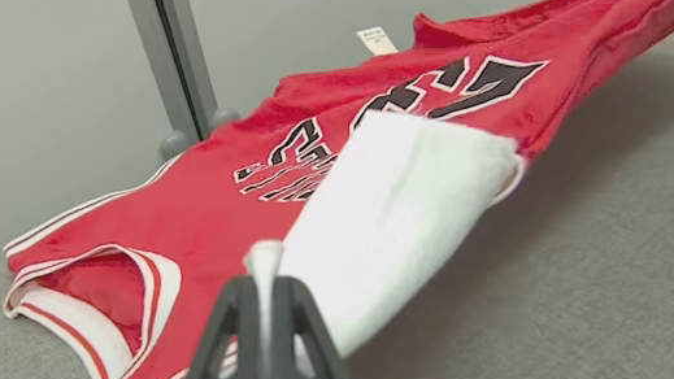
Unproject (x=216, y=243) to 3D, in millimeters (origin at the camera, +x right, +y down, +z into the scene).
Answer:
(-60, 27, 313)

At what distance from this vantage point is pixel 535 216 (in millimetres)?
309

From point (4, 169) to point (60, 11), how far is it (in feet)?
0.555

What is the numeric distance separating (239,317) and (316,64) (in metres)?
0.750

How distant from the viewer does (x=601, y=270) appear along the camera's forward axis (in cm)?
27.7

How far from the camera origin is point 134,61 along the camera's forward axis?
0.678 metres

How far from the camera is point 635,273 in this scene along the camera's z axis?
273 millimetres

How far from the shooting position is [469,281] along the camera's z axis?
0.279 metres

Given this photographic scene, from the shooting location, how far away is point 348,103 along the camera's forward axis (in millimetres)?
437

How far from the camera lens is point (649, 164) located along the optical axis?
1.099 feet

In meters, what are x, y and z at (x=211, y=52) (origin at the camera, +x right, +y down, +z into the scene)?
(-0.143, -0.154, 0.730)

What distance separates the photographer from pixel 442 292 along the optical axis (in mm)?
273

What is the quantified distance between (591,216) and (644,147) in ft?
0.223

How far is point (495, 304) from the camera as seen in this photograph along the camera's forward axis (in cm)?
26.7

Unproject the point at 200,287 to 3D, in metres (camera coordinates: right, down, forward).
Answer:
(-0.061, 0.045, 0.280)

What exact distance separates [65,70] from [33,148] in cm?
8.7

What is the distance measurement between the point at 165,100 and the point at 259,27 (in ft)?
0.457

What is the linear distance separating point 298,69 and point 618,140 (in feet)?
1.677
